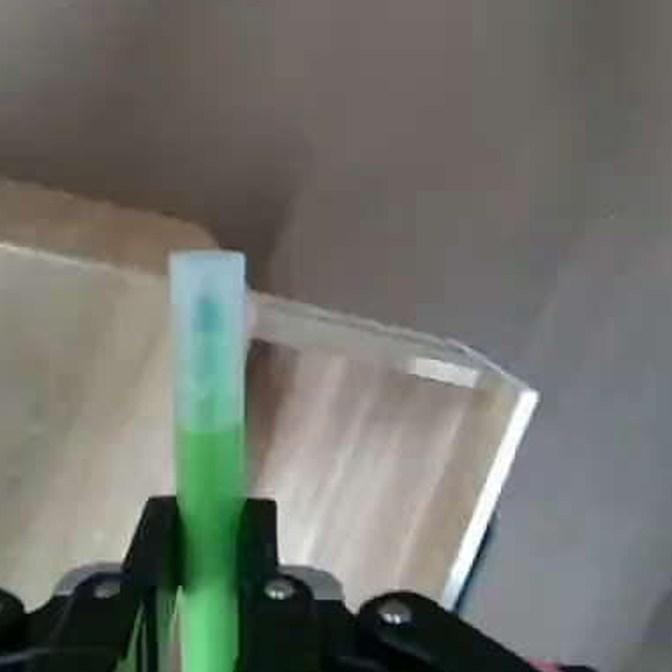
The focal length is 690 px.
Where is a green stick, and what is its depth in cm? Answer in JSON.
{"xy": [207, 408], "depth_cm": 13.7}
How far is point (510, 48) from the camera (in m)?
0.457
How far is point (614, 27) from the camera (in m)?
0.466
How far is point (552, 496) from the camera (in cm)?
55.0
